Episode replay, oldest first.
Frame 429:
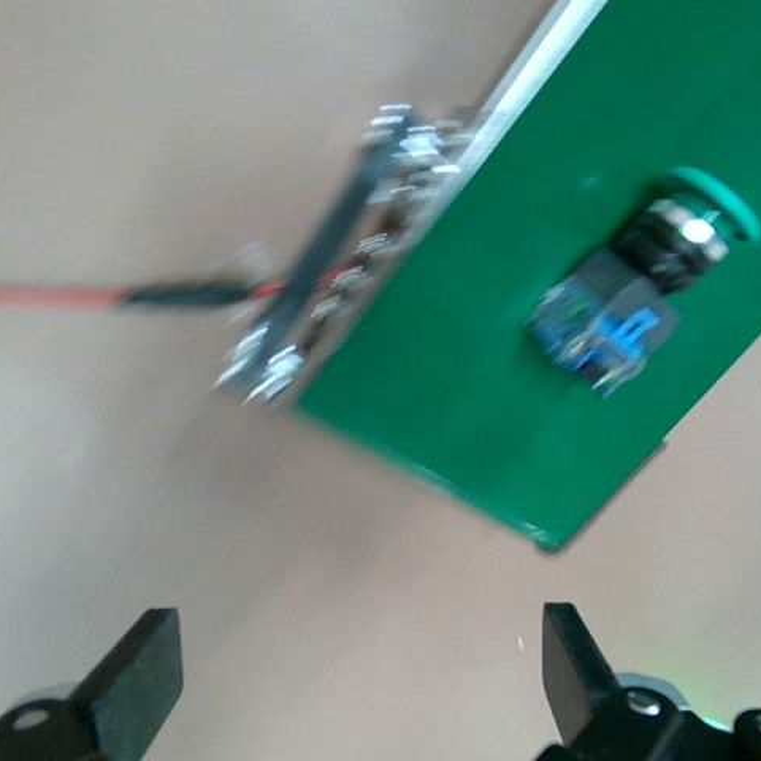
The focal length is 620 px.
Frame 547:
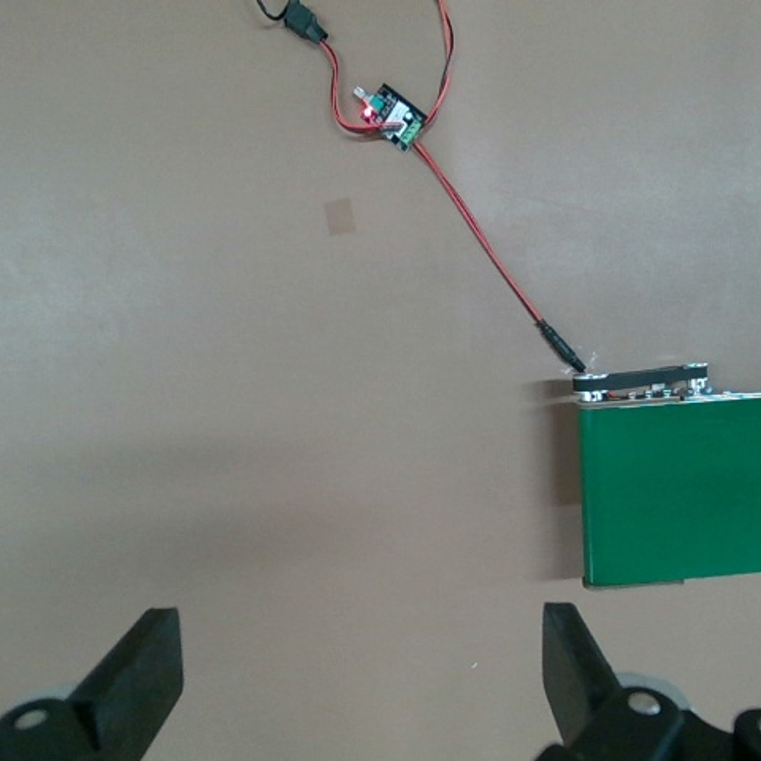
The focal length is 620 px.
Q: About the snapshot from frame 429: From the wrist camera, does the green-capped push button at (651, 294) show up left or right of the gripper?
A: Right.
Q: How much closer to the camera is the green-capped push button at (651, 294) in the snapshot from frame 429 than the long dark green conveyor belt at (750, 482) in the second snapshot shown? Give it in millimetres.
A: 268 millimetres.
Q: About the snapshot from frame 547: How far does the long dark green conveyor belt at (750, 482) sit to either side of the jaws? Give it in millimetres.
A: Right: 292 millimetres.
